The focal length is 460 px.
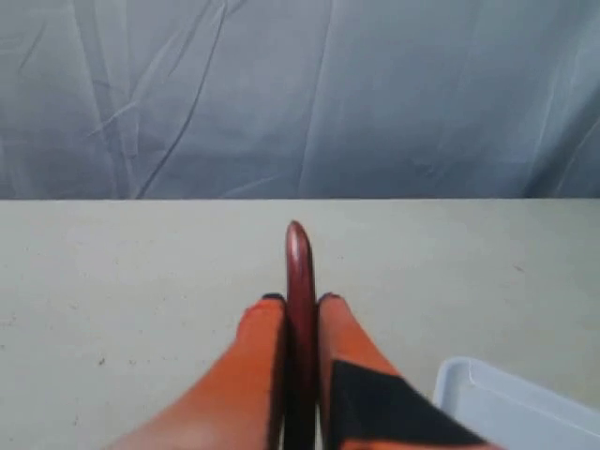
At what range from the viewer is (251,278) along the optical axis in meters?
0.43

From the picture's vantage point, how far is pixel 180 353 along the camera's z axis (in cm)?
33.4

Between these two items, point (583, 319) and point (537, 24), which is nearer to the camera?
point (583, 319)

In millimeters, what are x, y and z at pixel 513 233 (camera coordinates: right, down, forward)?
(297, 41, 645)

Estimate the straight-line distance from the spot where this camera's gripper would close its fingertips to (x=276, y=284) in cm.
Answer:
31.5

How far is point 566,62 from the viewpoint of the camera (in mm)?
790

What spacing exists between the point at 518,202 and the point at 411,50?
1.023 feet

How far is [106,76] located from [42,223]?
0.21 metres

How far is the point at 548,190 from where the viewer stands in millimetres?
940

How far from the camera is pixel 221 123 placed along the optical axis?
64.3 cm

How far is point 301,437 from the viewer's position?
96 mm

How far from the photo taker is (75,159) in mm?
604

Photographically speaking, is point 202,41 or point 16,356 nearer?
point 16,356

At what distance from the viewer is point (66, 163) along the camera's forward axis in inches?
23.71

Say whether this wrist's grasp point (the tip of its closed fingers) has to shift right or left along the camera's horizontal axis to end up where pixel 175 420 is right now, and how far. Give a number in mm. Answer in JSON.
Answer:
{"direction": "left", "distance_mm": 19}

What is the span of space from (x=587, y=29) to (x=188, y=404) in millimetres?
914

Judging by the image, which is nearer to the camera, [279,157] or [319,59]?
[319,59]

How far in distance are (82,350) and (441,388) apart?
0.26 meters

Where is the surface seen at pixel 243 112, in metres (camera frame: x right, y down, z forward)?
(-0.078, -0.129, 0.645)

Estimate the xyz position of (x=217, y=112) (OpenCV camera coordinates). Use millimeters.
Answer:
(-112, -127, 633)

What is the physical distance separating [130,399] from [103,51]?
1.370 feet

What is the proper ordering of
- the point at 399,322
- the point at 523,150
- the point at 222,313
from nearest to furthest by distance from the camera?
1. the point at 222,313
2. the point at 399,322
3. the point at 523,150

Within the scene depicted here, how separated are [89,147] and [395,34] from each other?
0.44m

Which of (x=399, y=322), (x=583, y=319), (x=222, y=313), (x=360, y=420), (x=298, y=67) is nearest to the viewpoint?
(x=360, y=420)

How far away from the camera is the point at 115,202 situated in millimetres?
506

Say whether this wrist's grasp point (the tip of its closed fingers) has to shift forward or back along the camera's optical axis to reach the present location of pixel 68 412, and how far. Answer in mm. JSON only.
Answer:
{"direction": "forward", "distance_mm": 157}

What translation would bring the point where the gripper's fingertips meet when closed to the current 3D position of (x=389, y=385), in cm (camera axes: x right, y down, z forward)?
(1.3, -0.2, -4.3)
